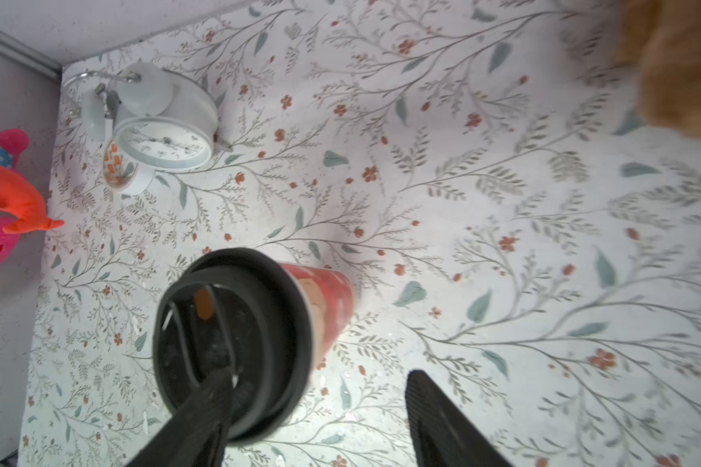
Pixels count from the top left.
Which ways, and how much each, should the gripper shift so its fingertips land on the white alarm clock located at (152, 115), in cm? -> left: 16.7, up: 6.8 and forward: 22.2
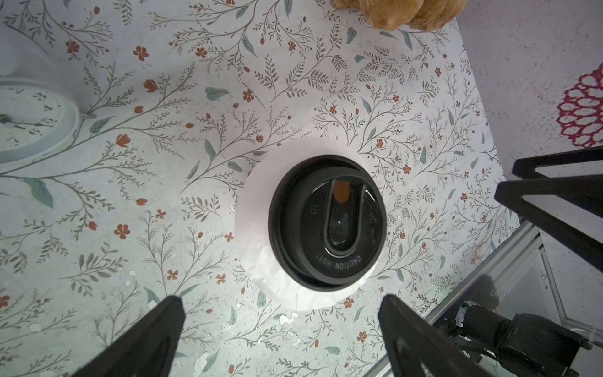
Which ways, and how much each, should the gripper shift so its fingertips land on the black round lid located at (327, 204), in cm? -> right: 2.6, up: 1.9 and forward: 5.1
